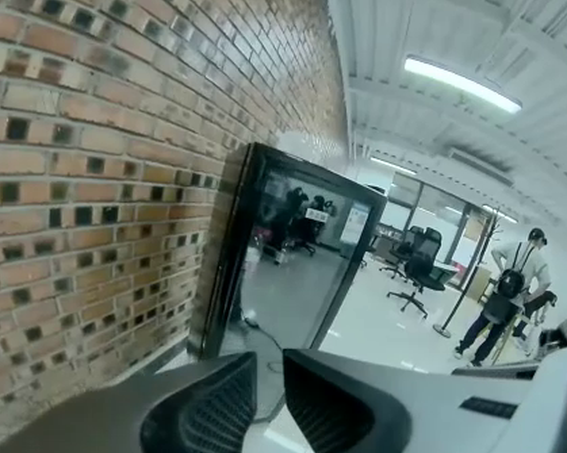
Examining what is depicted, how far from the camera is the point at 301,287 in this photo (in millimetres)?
514

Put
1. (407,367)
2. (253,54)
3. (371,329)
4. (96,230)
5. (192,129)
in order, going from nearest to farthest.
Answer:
(96,230) → (192,129) → (253,54) → (407,367) → (371,329)

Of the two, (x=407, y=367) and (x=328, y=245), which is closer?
(x=328, y=245)

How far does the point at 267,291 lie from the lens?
1.571 feet

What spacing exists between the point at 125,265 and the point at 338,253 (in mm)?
628

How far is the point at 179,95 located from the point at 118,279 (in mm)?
579

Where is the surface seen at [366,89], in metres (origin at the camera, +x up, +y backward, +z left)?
(2.002, -2.640, -1.220)

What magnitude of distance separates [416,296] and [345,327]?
2.363 metres

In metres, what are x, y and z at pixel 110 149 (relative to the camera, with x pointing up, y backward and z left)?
(0.193, -0.377, 0.403)

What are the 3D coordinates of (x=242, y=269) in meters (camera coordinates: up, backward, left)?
(-0.095, -0.435, 0.089)

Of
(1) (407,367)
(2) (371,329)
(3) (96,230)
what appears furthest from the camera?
(2) (371,329)

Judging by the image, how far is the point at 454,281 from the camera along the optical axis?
484.8 cm

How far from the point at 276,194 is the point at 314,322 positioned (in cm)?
40.5

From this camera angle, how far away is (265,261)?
17.84 inches

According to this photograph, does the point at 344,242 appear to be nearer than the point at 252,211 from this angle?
No

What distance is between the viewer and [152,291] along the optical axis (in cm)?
64.4

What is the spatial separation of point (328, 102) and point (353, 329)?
2233 mm

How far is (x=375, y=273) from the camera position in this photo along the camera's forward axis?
3.809m

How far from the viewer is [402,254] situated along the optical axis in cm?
392.7

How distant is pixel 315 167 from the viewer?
42.8 centimetres

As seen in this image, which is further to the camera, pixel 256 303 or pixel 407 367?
pixel 407 367

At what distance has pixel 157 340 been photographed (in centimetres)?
73.6

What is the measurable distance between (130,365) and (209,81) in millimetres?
1127
